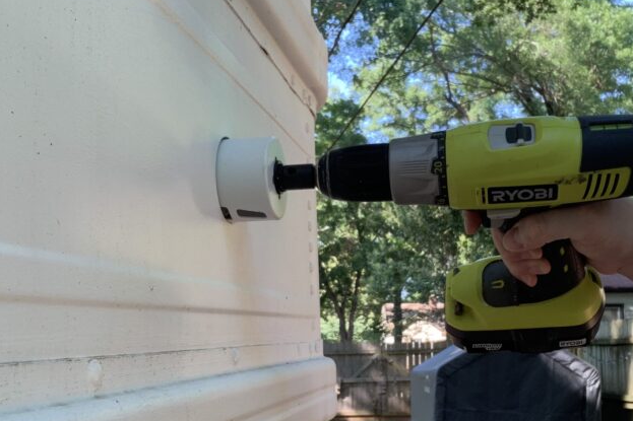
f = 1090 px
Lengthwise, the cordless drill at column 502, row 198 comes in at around 25.3 centimetres.
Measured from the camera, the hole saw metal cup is 78.6 centimetres away.
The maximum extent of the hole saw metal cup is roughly 5.9 centimetres.
